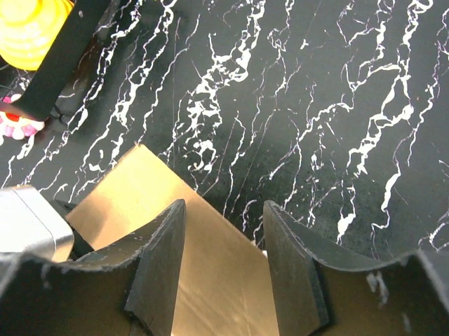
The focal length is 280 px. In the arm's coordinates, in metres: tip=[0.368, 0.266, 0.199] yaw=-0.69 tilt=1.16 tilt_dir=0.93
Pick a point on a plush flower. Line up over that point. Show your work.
Plush flower: pixel (16, 127)
Where the gripper would land: (243, 231)
Offset right in the picture ~ -0.299 m
Offset up in the picture ~ 0.137 m
Picture right, in the arm's axes = (cos(yaw), sin(yaw)) = (cos(-0.69), sin(-0.69)) = (0.771, -0.637)
Picture up, in the arm's axes = (-sin(yaw), cos(yaw)) = (0.637, 0.771)
Move = offset right * picture right + offset up * picture up = -0.299 * (0.771, -0.637) + 0.137 * (0.637, 0.771) = (-0.143, 0.296) m
Target = tip + move = (0.368, 0.266) + (-0.143, 0.296) = (0.225, 0.562) m
Length of the move = sqrt((-0.143)**2 + 0.296**2) = 0.329 m
Already lined up (within 0.02 m)? 0.329 >= 0.02, so no
